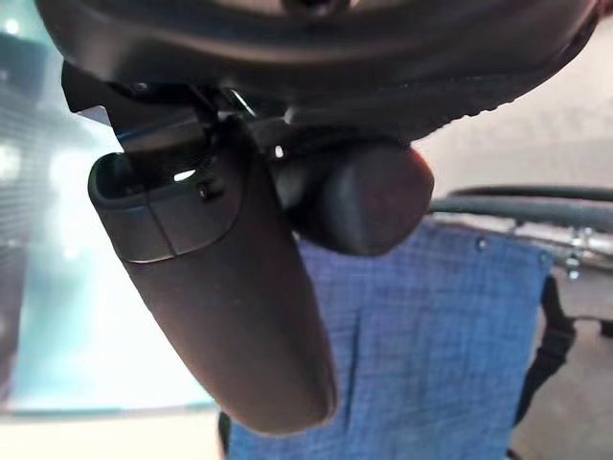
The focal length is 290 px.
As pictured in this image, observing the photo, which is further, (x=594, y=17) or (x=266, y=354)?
(x=266, y=354)

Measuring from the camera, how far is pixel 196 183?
0.061 metres

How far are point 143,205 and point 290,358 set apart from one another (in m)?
0.054

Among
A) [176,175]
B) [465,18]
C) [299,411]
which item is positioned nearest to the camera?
[465,18]

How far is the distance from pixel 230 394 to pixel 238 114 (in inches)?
2.99

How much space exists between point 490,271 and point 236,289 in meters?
0.434

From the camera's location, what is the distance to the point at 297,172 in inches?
3.33

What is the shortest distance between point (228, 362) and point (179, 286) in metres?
0.027

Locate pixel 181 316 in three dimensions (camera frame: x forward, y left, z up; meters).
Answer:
(0.072, 0.031, -0.019)

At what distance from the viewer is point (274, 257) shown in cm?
7.1

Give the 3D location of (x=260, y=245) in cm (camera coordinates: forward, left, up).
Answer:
(6.8, 1.1, -0.2)

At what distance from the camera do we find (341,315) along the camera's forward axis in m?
0.285

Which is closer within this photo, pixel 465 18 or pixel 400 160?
pixel 465 18

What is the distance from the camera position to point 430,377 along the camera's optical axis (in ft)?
1.130

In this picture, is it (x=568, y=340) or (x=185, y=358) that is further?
(x=568, y=340)

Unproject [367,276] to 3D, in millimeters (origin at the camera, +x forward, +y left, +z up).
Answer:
(300, -63, -39)

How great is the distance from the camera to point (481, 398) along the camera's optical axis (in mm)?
389

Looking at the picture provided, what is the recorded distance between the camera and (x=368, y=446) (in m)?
0.299

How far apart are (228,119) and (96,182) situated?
31 mm

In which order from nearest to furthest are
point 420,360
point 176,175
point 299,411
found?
point 176,175 < point 299,411 < point 420,360

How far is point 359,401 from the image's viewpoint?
0.293m

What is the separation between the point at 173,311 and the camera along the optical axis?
72mm
